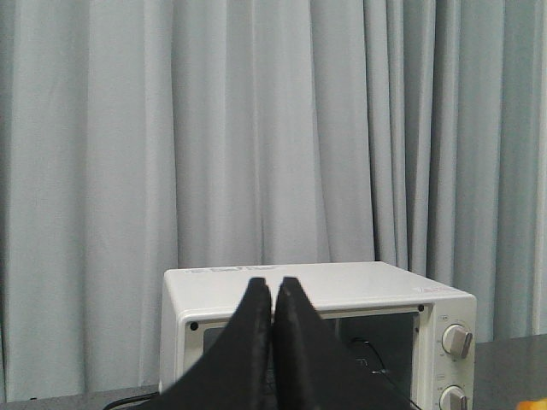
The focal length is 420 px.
<question>What's the camera depth reading for point 440,359?</question>
<answer>507 millimetres</answer>
<question>Could you estimate how far point 334,76 is from the camera?</question>
<answer>831 millimetres</answer>
<question>What's the camera's distance to point 245,118?</question>
<answer>775 millimetres</answer>
<question>the depth at point 296,331?</question>
<answer>81 millimetres</answer>
<question>How distant is point 334,76 from point 296,331?</question>
<answer>798 millimetres</answer>
<question>between point 440,77 and point 220,14 which is further from camera</question>
<answer>point 440,77</answer>
<question>What depth would a depth sensor at the camera report for point 343,61?</question>
<answer>829 millimetres</answer>
